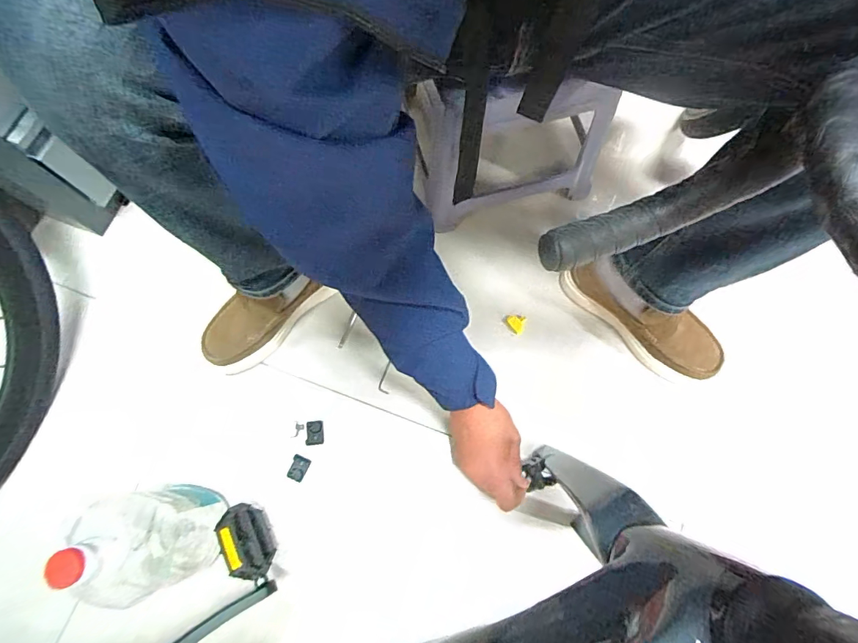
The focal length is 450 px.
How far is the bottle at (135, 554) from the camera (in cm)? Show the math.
Endpoints: (49, 587), (225, 498)
True size ≈ 24.0 cm
Size in the image = √((225 - 49)² + (587 - 498)²) = 197 px
Depth = focal length · true size / size in the image = 450 · 24.0 / 197 = 54.8 cm
